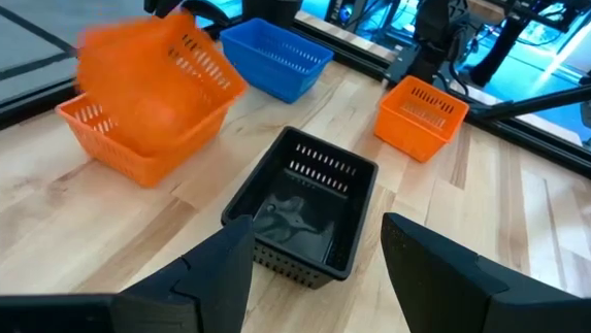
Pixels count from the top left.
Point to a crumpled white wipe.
I can't see the crumpled white wipe here.
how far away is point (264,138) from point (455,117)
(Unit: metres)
~0.327 m
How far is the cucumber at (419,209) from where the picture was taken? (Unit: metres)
The camera can't see the cucumber from here.
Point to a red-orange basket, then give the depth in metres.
(155,59), 0.324 m
